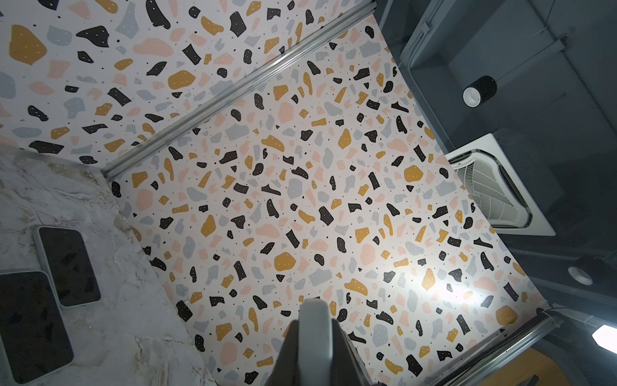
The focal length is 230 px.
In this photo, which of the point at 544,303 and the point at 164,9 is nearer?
the point at 164,9

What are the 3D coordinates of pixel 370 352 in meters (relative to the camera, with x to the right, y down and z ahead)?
(0.191, 0.460, 0.679)

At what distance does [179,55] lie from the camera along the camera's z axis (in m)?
0.536

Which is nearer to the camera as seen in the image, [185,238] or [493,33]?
[185,238]

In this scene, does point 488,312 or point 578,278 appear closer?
point 488,312

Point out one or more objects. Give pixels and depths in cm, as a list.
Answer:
- phone case [314,329]: 7.0 cm

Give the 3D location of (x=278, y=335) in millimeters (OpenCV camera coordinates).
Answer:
(-89, 405, 677)

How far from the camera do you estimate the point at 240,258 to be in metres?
0.702

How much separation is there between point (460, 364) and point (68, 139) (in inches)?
46.62

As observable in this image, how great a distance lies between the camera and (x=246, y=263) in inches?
27.61

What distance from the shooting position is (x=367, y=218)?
744mm

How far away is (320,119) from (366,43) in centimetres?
27.7

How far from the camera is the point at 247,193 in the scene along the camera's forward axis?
725mm

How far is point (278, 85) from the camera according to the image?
75.1 cm

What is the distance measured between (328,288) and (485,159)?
2186 mm

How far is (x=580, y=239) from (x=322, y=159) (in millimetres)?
2607

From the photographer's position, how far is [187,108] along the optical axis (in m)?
0.685

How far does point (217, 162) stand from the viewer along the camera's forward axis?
72.7cm
